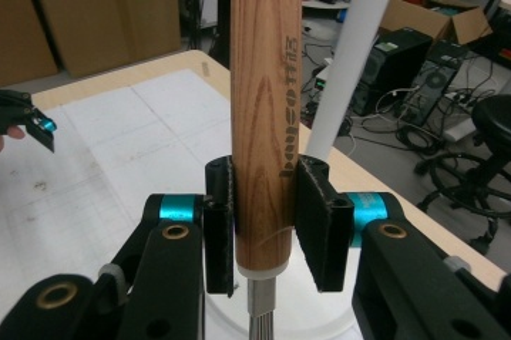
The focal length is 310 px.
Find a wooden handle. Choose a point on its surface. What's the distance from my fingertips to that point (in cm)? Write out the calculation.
Where the fingertips would meet: pixel (256, 188), depth ~ 11.2 cm
Wooden handle: pixel (266, 19), depth ~ 8.3 cm
Ahead = object depth - fingertip depth = 8.3 - 11.2 = -2.9 cm
Right of the fingertips ~ 0.1 cm
Down from the fingertips ~ -4.7 cm
Straight-line distance = sqrt(ahead**2 + right**2 + down**2) = sqrt((-2.9)**2 + 0.1**2 + (-4.7)**2) = 5.5 cm
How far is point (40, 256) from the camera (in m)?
0.35
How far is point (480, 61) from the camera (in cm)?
224.3
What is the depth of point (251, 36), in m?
0.09
